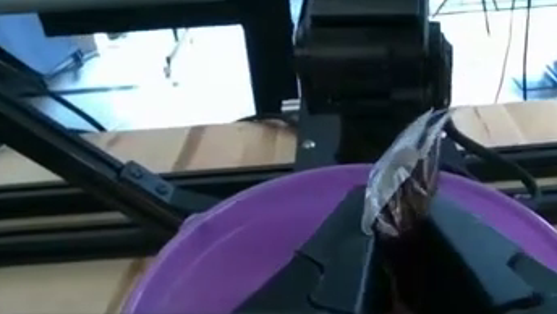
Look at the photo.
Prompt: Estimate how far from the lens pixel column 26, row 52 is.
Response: 2537 mm.

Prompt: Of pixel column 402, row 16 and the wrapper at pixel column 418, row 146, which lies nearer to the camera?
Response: The wrapper at pixel column 418, row 146.

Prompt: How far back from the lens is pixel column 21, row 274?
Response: 383 mm.

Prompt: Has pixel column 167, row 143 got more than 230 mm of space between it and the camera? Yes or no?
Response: Yes.

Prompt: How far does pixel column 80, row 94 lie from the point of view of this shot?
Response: 2440 mm.

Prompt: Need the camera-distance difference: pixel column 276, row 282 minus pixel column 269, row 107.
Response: -771 mm.

